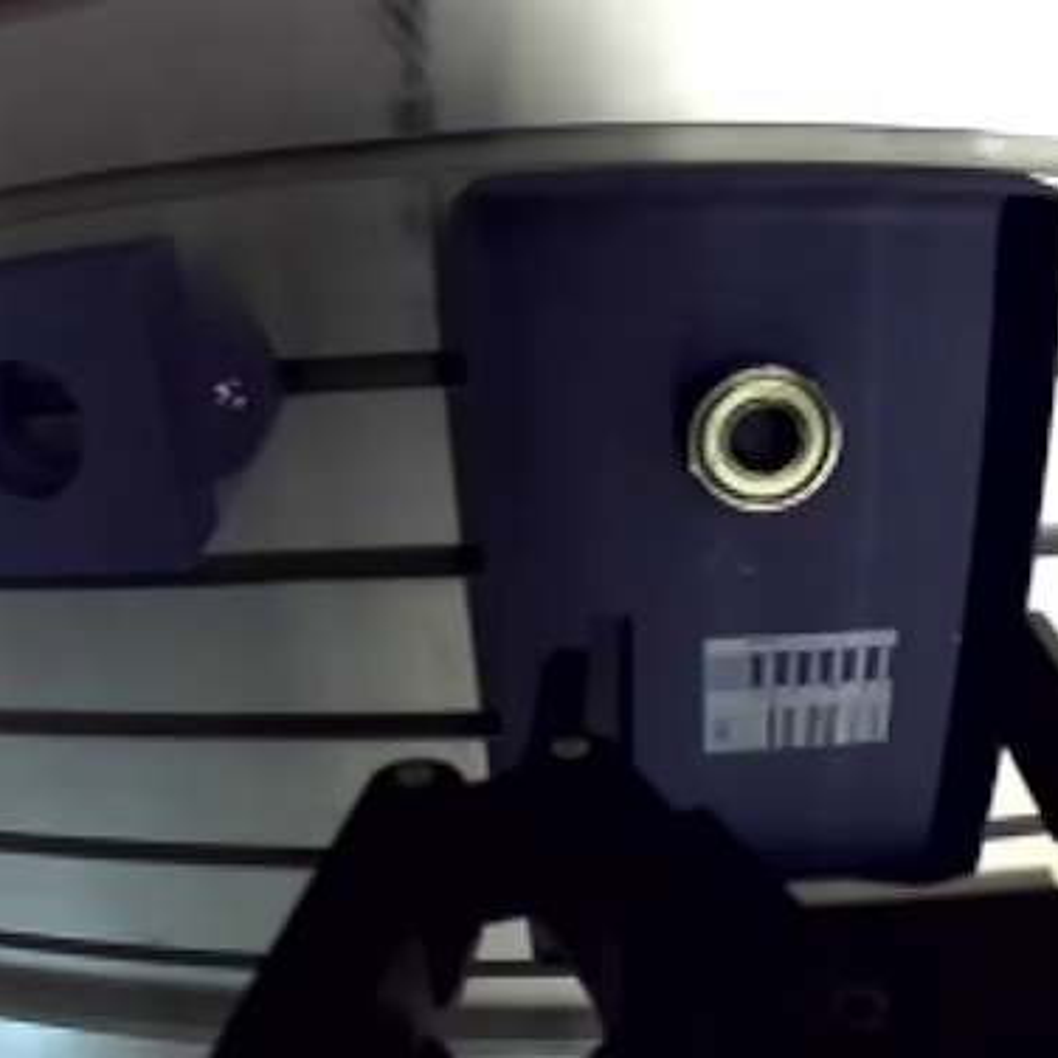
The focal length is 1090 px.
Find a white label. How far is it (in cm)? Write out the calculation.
Position in the image: (797, 690)
Edge pixels: (702, 697), (893, 687)
Size in pixels = √((893 - 702)² + (697 - 687)²) = 191 px
Real size ≈ 5.1 cm
Depth = focal length × real size / size in pixels = 1090 × 5.1 / 191 = 29.1 cm
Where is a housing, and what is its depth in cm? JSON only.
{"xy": [37, 423], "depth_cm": 23.9}
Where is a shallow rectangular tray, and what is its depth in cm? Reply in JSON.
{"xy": [569, 423], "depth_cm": 24.6}
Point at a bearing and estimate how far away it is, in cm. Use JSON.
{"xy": [769, 440], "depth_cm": 24.7}
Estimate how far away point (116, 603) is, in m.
0.270
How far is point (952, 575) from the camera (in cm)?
26.6
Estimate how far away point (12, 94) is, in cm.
21.0
